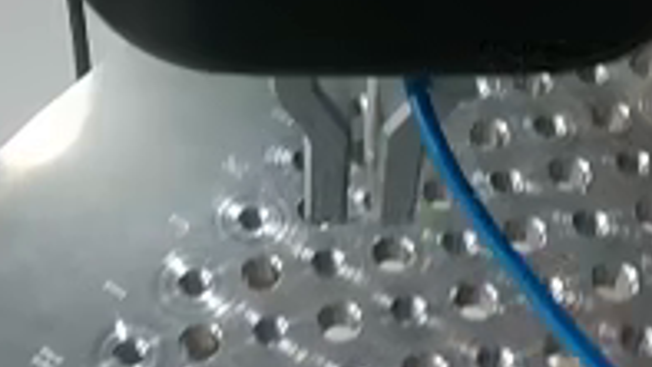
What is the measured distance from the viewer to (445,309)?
206mm

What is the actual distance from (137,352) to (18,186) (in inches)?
2.08

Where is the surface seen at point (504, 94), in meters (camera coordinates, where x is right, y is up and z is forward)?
(0.042, 0.021, 0.240)

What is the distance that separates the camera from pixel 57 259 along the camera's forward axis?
215mm

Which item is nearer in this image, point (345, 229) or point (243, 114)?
point (345, 229)

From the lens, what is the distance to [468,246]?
0.214 meters

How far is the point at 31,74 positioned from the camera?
3.874 feet

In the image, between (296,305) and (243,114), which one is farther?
(243,114)

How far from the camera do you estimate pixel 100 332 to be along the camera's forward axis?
0.671ft

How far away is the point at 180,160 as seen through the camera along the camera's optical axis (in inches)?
9.08

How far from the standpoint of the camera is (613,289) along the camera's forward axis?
0.210 meters

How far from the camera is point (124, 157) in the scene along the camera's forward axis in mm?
232

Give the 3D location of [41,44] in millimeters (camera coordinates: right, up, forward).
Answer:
(-348, 170, 1213)

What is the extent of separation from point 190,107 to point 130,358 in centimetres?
6.7

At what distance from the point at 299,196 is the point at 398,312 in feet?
0.114

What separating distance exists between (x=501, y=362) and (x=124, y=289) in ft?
0.258

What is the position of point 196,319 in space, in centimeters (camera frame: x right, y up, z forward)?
(-2.6, -2.8, 20.6)

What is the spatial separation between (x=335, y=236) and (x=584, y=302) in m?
0.052

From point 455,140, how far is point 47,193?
94 mm

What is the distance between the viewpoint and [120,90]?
0.801 ft

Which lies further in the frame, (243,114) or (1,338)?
(243,114)
